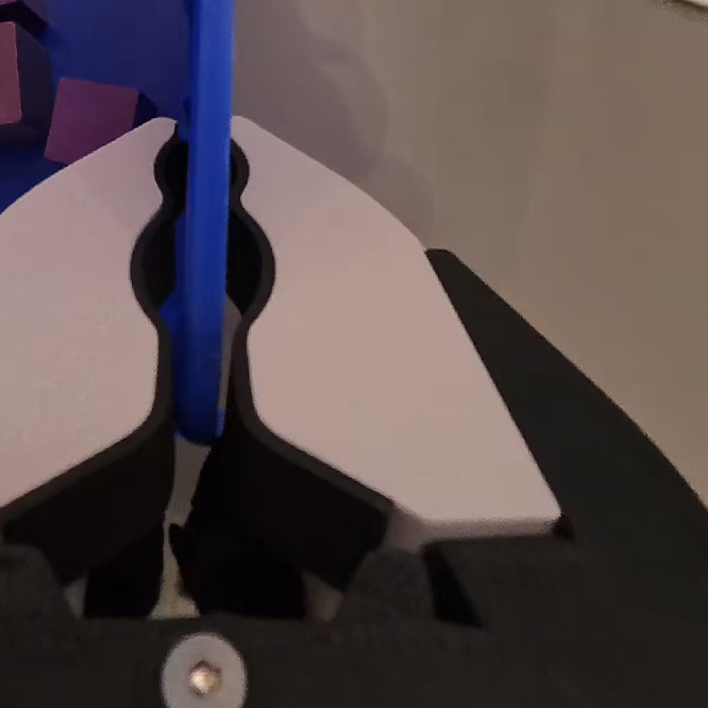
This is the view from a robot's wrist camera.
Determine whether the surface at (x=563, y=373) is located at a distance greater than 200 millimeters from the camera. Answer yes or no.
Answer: No.
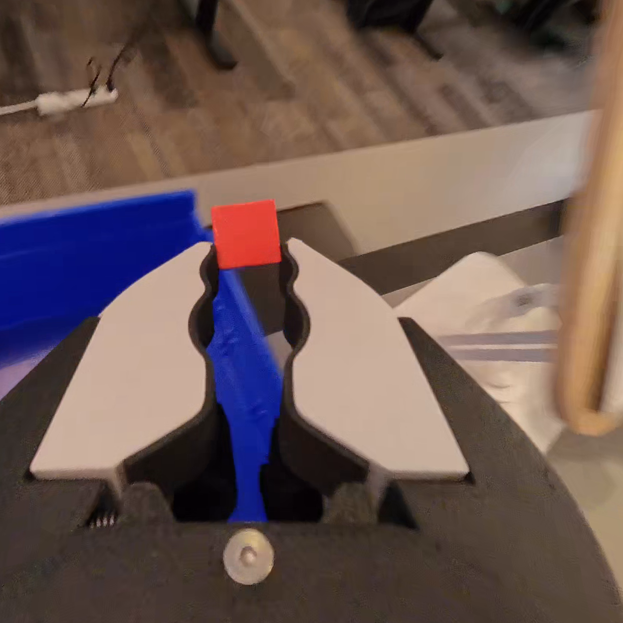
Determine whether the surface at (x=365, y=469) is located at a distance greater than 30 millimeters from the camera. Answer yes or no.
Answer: Yes.
